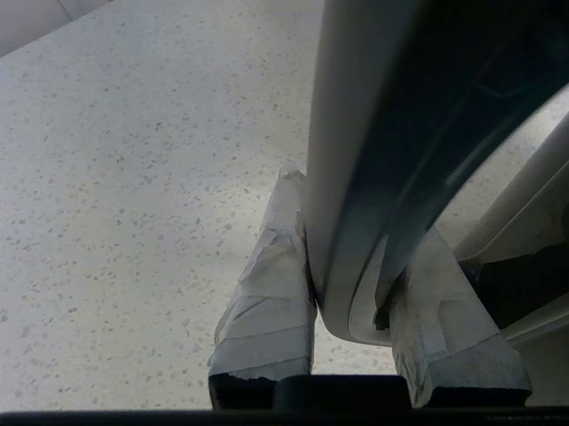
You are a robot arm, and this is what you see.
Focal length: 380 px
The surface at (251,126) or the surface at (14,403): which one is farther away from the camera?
surface at (251,126)
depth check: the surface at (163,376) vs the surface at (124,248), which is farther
surface at (124,248)
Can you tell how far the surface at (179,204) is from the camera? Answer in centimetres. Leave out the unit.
22.9
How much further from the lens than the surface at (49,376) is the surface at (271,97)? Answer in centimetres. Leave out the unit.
7.0
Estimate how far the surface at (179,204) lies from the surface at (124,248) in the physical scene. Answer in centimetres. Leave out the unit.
3.9
